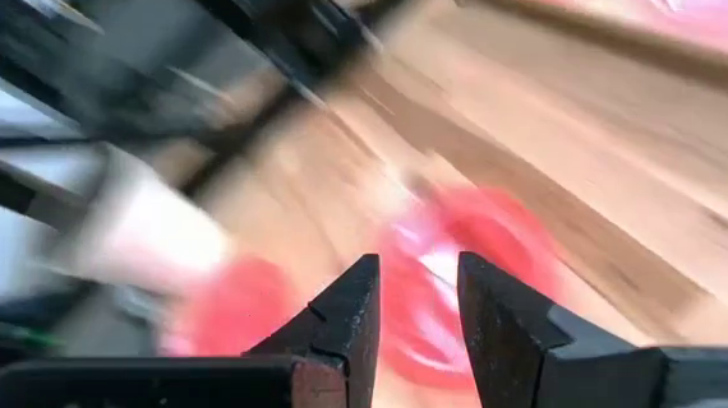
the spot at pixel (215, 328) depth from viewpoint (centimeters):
44.0
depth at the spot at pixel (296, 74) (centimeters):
54.6
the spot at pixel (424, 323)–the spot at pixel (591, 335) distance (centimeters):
26.8
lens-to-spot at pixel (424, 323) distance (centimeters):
31.9
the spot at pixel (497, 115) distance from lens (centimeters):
37.9
